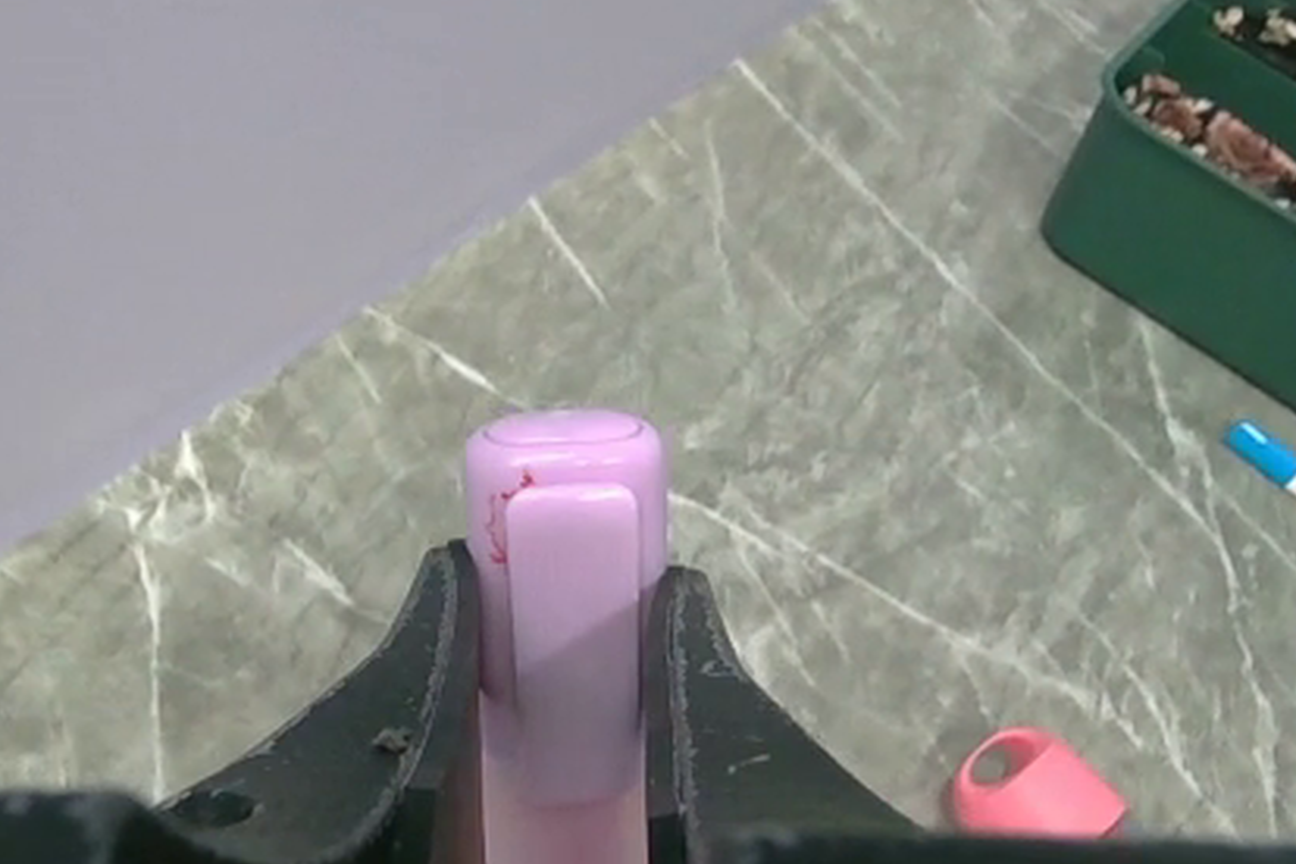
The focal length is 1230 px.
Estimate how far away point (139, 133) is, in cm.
33.8
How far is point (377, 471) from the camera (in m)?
0.429
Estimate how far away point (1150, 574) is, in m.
0.464
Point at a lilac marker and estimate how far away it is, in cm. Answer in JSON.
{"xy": [568, 486], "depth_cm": 13.5}
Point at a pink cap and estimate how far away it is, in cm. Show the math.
Location: (1050, 790)
Opposite edges: (956, 778), (1106, 785)
Size in the image = √((1106 - 956)² + (785 - 778)²) = 150 px
Physical size ≈ 4.4 cm
Distance = focal length · physical size / size in the image = 1230 · 4.4 / 150 = 36.1 cm
